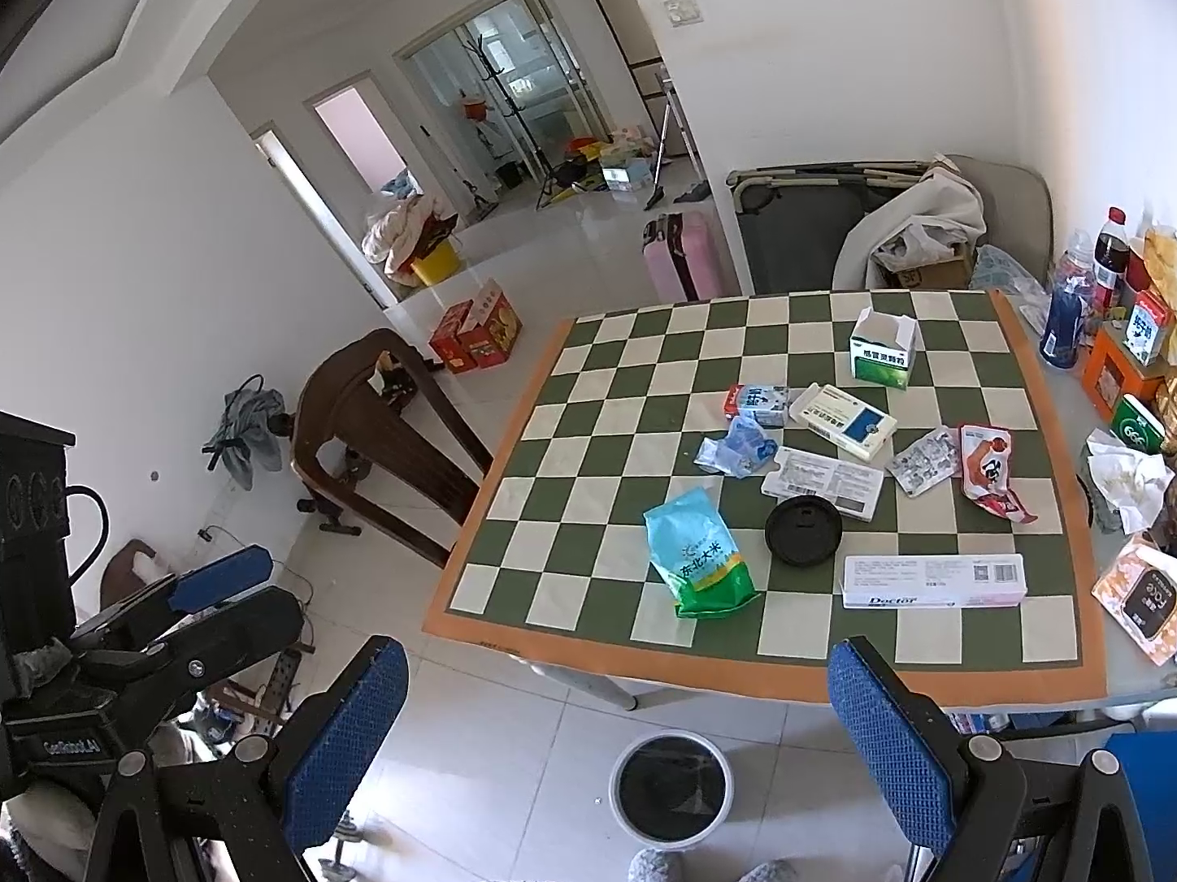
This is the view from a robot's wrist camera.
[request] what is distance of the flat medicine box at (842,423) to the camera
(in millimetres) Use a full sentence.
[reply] From the lens, the flat medicine box at (842,423) is about 623 millimetres away.
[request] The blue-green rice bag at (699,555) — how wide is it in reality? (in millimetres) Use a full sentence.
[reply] The blue-green rice bag at (699,555) is roughly 96 millimetres across.
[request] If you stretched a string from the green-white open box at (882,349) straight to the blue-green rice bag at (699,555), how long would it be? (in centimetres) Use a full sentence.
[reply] Taking depth into account, the green-white open box at (882,349) and the blue-green rice bag at (699,555) are 38.1 centimetres apart.
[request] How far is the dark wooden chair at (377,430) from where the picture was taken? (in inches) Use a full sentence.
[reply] The estimated depth of the dark wooden chair at (377,430) from the camera is 40.7 inches.
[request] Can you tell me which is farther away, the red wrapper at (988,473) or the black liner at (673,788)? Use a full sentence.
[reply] Of the red wrapper at (988,473) and the black liner at (673,788), the camera is farther from the black liner.
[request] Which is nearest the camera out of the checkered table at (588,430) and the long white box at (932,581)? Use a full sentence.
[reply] The checkered table at (588,430) and the long white box at (932,581) differ in depth, and the closer of them is the long white box.
